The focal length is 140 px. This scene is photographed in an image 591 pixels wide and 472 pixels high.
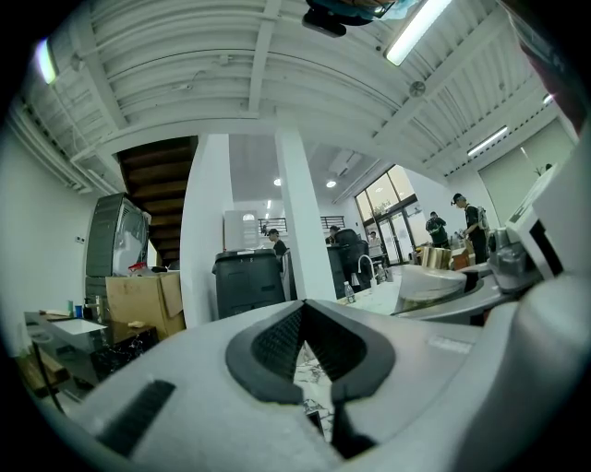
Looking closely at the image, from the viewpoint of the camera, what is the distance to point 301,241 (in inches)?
35.98

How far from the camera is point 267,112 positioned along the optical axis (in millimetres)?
1222

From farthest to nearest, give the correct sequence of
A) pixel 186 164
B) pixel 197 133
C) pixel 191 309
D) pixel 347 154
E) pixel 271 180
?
1. pixel 271 180
2. pixel 347 154
3. pixel 186 164
4. pixel 197 133
5. pixel 191 309

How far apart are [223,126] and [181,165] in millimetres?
824

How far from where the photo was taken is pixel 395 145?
1.88 metres

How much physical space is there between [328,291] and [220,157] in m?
2.23

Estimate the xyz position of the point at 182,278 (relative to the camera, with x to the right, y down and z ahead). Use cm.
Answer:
(-83.4, 30.9, 80.5)

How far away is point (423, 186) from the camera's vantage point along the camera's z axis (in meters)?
3.73

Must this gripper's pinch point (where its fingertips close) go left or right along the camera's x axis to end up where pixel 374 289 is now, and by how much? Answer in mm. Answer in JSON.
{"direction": "right", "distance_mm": 655}

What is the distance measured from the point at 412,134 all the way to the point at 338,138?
145.7cm

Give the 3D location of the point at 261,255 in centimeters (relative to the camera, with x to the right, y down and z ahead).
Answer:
(-31.1, 16.7, 112.9)

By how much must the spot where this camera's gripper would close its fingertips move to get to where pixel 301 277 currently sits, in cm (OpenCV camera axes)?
(0.5, 22.2, 77.8)

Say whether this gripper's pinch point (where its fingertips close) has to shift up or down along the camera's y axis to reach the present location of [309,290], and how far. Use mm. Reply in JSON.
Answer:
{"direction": "down", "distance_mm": 294}

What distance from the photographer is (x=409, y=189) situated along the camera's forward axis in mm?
4386

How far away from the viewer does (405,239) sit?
4944 mm

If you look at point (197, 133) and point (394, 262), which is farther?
point (394, 262)

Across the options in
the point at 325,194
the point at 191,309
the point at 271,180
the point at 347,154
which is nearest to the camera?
the point at 191,309

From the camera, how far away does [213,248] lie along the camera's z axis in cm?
145.1

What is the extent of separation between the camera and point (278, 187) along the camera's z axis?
5.70m

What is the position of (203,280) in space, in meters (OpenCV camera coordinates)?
(-0.826, 0.389, 1.041)

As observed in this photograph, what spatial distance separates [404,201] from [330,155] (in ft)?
11.14

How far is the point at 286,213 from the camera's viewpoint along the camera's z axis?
43.79 inches

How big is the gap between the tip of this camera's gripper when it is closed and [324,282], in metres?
0.83

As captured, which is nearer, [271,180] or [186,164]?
[186,164]

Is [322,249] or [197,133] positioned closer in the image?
[322,249]

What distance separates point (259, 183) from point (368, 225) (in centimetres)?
526.3

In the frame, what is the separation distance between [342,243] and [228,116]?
6.049 ft
